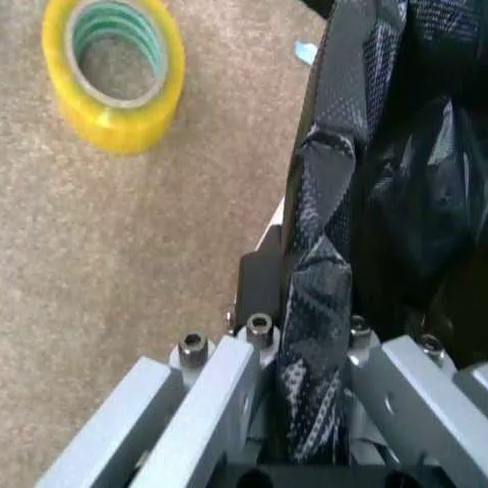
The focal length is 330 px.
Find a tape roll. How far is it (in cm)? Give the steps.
Location: (120, 126)
Edges: (50, 76), (183, 76)
Size in pixels = 183 - 50 = 133 px
True size ≈ 11.3 cm
Distance from the camera = focal length * true size / size in pixels = 330 * 11.3 / 133 = 28.0 cm
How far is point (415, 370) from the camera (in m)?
0.074
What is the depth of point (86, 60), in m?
0.323
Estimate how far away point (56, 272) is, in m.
0.287
